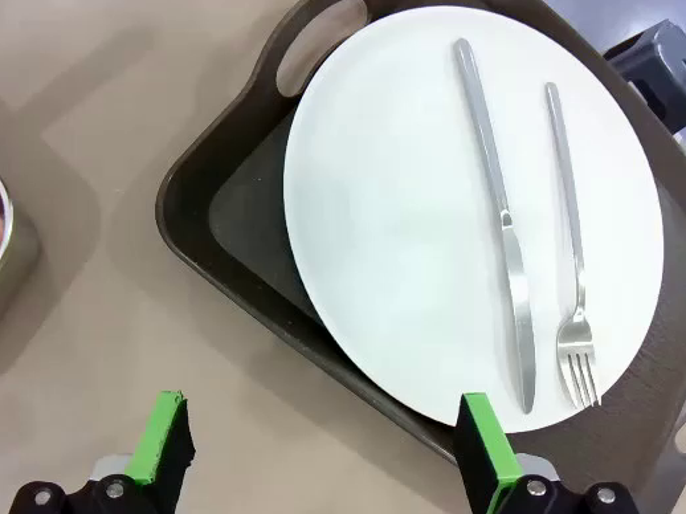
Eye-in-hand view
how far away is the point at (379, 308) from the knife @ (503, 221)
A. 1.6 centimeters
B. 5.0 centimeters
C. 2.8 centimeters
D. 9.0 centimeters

D

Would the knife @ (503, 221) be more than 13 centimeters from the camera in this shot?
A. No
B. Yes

B

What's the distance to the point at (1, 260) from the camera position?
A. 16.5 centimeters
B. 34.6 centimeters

A

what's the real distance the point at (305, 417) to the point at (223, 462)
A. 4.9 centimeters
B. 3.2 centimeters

A

